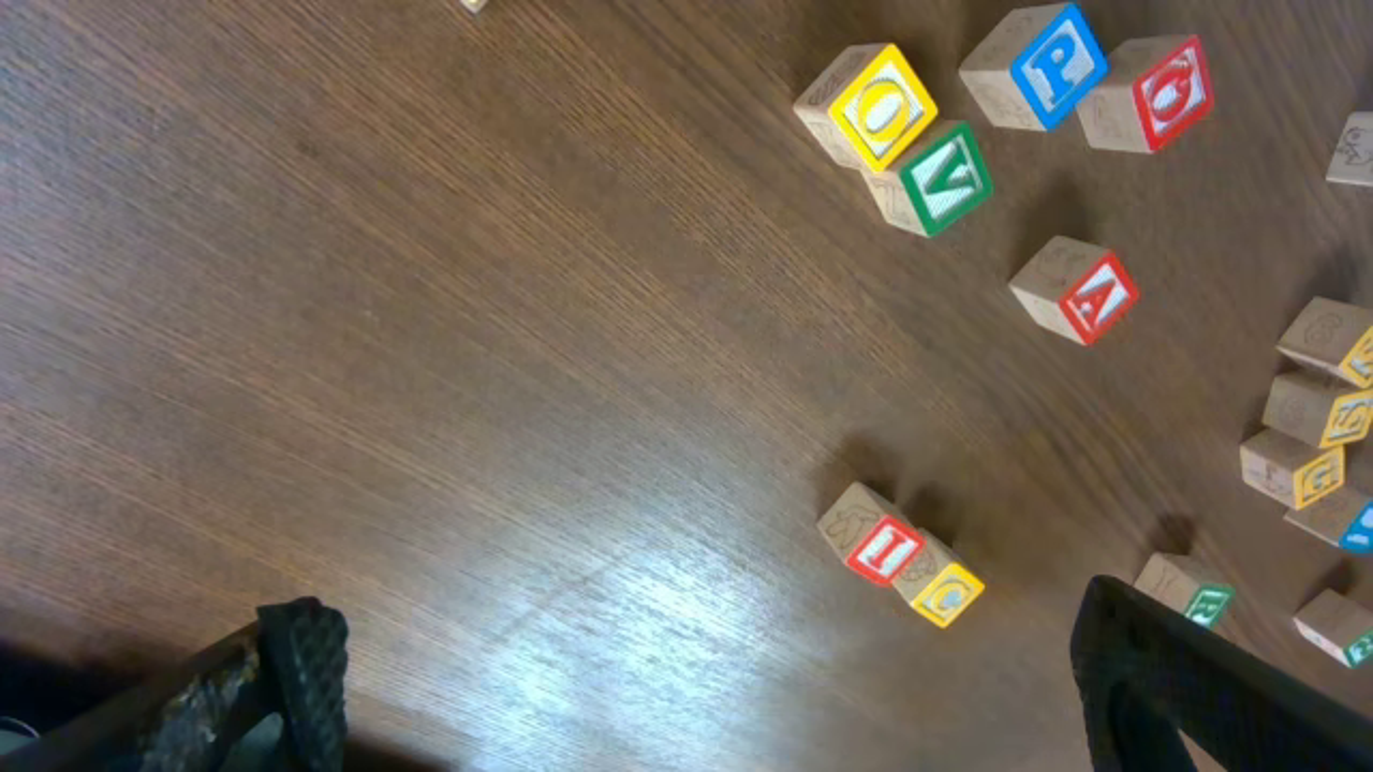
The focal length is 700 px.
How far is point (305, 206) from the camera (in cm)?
22.7
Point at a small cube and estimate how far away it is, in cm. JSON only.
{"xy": [1037, 65], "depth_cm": 23.7}
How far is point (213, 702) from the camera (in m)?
0.07
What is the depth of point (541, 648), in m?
0.33
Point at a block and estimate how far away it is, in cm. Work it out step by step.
Position in the image: (1075, 288)
Endpoints: (1038, 252), (1111, 325)
Size in pixels = sqrt((1111 - 1038)**2 + (325 - 252)**2) = 103 px
Actual size ~ 4.2 cm
Depth = focal length * actual size / size in pixels = 700 * 4.2 / 103 = 28.5 cm
